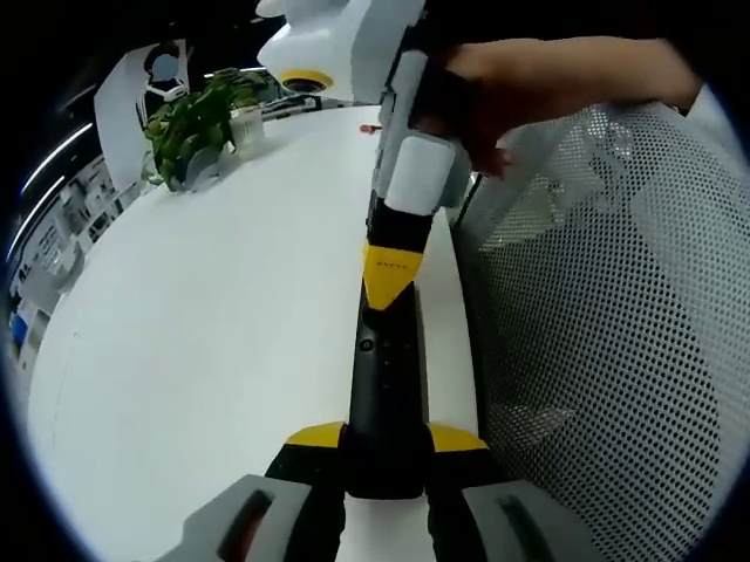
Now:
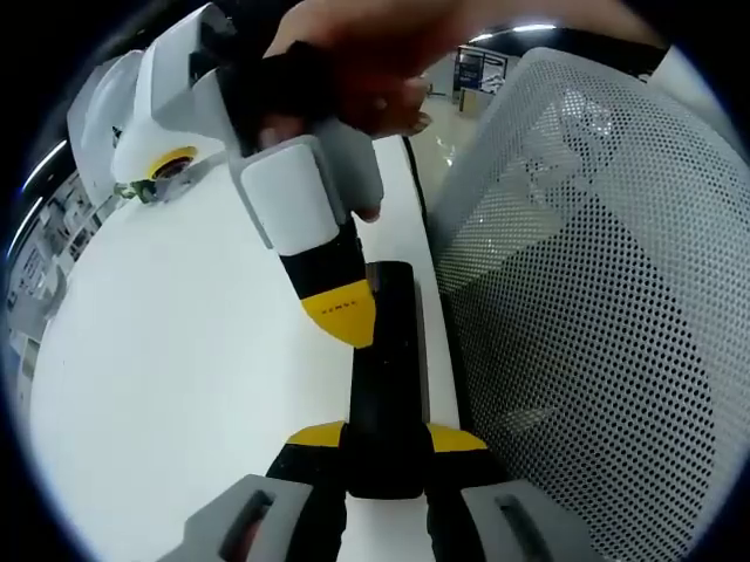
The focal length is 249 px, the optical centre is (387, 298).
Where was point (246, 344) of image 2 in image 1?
[272, 329]
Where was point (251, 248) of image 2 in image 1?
[281, 241]
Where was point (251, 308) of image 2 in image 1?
[279, 296]
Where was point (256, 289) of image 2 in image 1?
[285, 279]
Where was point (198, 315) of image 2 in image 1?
[224, 299]
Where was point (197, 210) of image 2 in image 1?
[226, 202]
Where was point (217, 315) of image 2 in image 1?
[244, 300]
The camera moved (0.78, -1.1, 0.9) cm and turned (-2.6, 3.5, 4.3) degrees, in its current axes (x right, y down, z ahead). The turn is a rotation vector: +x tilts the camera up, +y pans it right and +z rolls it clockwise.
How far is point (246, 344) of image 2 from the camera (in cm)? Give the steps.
Match in image 1: (272, 329)
Lens distortion: too large to triangulate
Estimated depth ≈ 15.7 cm
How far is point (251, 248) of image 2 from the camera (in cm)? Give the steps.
Match in image 1: (281, 241)
Lens distortion: too large to triangulate
Estimated depth ≈ 22.0 cm
